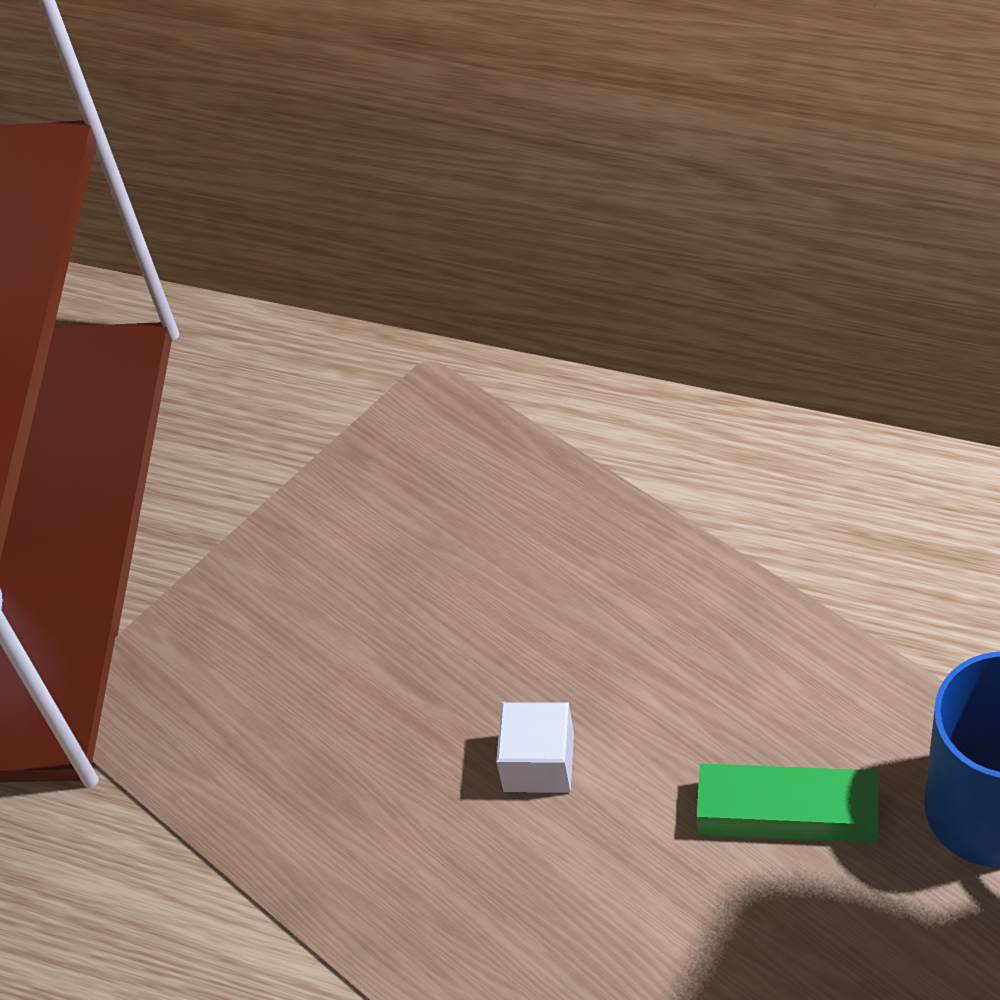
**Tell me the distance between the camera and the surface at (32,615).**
122 cm.

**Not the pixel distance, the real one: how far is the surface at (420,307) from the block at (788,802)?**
65 cm.

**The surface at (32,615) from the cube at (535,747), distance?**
34 cm.

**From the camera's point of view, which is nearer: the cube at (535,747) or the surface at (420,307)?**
The cube at (535,747).

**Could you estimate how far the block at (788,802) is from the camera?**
108 cm.

